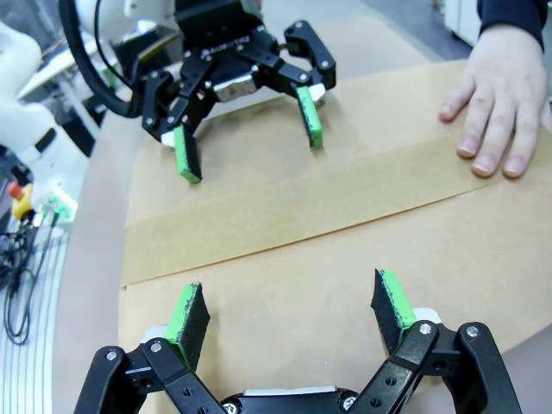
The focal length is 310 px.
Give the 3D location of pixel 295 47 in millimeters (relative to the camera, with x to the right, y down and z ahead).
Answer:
(16, -137, 237)

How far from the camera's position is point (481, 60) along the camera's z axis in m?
0.205

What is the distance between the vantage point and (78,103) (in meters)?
1.481

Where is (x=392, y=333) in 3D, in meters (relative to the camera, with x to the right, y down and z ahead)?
(0.043, 0.045, 0.105)

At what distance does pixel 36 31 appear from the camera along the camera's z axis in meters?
3.280

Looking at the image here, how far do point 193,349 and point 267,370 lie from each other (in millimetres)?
44

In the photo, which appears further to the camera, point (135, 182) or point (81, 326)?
point (81, 326)

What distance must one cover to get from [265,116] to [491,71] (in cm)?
19.8

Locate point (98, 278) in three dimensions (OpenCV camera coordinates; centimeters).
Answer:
(-21.3, 7.8, 32.8)

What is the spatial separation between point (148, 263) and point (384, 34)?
58.4 cm

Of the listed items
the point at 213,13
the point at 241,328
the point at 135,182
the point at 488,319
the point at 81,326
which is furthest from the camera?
the point at 81,326

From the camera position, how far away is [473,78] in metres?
0.208

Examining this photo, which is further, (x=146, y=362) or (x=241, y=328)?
(x=241, y=328)

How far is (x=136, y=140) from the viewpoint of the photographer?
0.471m

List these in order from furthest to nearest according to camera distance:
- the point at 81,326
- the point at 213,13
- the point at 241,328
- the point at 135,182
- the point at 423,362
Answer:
the point at 81,326
the point at 135,182
the point at 213,13
the point at 241,328
the point at 423,362

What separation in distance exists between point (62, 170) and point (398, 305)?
2.183ft

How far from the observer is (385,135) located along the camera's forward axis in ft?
0.707

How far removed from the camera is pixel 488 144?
0.177m

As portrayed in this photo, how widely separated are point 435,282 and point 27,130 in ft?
2.137

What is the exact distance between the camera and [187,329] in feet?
0.372

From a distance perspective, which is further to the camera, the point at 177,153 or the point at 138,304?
the point at 177,153

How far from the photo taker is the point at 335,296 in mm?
157

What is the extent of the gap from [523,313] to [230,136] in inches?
9.27
